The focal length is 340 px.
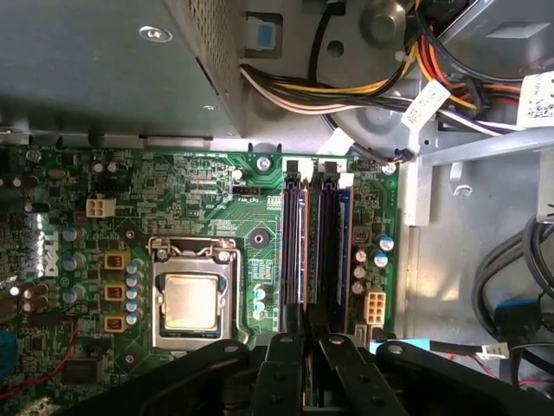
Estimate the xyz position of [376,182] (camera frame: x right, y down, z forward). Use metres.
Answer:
(0.057, -0.017, 0.199)

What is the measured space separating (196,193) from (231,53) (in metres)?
0.083

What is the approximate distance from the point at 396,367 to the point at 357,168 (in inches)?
4.74

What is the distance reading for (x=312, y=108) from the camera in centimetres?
19.4

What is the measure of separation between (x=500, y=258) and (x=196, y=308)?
187 millimetres

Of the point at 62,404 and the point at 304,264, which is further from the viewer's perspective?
the point at 62,404

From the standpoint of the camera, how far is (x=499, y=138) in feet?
0.424

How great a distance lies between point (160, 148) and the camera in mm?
198

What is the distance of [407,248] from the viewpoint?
0.697ft

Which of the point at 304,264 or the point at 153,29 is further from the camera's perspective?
the point at 304,264

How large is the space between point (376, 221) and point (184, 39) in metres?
0.156

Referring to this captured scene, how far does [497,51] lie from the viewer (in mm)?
158

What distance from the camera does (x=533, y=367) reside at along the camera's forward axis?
21.2 centimetres

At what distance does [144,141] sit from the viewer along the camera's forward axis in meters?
0.199

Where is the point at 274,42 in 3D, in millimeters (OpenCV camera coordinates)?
(-2, -100, 202)

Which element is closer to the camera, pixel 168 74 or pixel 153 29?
pixel 153 29

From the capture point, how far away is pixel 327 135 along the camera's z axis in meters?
0.205
